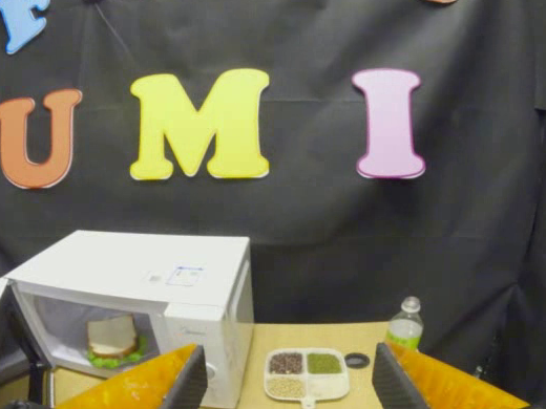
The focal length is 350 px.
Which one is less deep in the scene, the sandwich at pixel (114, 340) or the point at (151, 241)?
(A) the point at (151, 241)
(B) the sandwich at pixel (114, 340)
B
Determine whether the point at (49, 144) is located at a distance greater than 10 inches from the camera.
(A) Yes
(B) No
A
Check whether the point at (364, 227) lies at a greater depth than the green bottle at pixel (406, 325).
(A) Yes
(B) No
A
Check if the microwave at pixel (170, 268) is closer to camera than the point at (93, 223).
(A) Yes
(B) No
A
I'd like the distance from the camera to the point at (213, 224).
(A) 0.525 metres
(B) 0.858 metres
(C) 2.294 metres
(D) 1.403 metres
B
